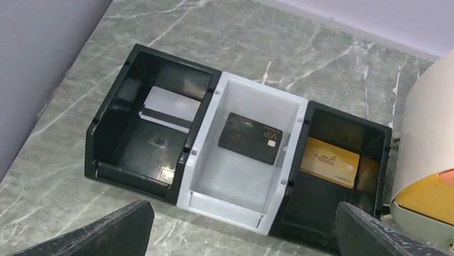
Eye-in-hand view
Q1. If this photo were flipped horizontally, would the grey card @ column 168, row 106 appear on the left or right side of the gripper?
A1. right

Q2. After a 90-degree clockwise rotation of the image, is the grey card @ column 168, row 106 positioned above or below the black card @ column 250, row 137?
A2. above

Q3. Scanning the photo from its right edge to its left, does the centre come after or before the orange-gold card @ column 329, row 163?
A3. after

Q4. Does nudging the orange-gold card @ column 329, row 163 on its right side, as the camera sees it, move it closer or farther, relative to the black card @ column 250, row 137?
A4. closer

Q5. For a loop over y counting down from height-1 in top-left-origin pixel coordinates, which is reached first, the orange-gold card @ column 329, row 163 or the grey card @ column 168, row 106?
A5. the orange-gold card

